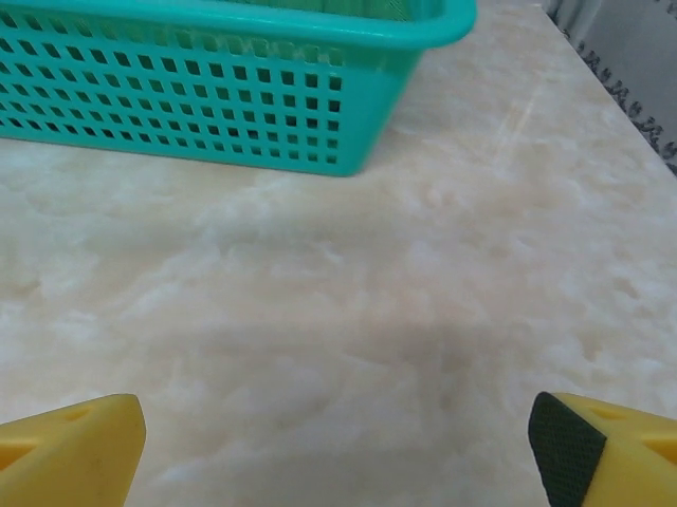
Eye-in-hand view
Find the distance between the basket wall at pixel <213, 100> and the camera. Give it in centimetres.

about 20.2cm

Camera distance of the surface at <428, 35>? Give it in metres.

about 0.153m

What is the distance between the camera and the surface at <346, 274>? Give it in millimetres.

about 212mm

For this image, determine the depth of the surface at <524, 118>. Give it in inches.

about 12.1in

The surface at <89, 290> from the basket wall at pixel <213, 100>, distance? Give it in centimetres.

about 10.9cm

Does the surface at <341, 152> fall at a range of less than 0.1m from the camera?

nope

